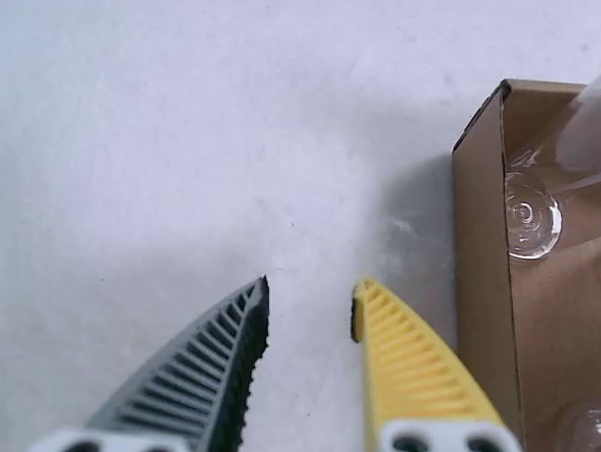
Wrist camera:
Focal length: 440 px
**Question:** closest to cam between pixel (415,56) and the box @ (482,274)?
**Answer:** The box @ (482,274).

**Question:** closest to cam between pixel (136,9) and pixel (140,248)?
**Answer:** Pixel (140,248).

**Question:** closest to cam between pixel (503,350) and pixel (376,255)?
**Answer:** Pixel (503,350).

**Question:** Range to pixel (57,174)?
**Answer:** That's 19.4 cm.

